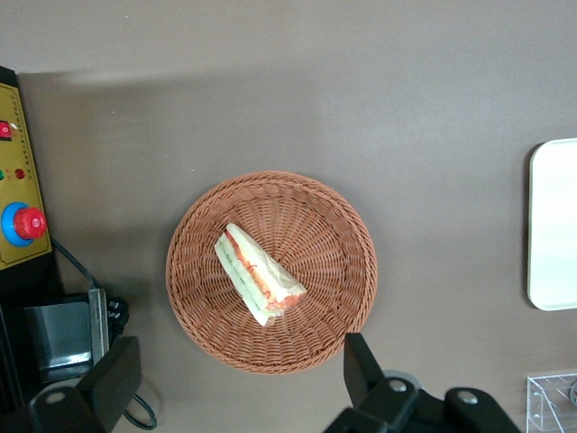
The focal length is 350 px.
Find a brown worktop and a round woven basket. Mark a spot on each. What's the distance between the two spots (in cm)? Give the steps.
Brown worktop: at (297, 81), depth: about 49.4 cm
Round woven basket: at (334, 226), depth: about 50.7 cm
Offset across the image: about 21.2 cm
Depth offset = 50.7 - 49.4 = 1.3 cm
Straight-line distance = sqrt(offset across the image^2 + depth offset^2) = sqrt(21.2^2 + 1.3^2) = 21.2 cm
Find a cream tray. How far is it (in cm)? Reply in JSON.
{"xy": [554, 226], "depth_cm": 53.4}
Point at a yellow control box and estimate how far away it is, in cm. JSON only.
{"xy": [18, 180], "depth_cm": 43.3}
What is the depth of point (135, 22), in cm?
47.1
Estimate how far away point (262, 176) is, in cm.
47.5
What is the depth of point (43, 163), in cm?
48.6
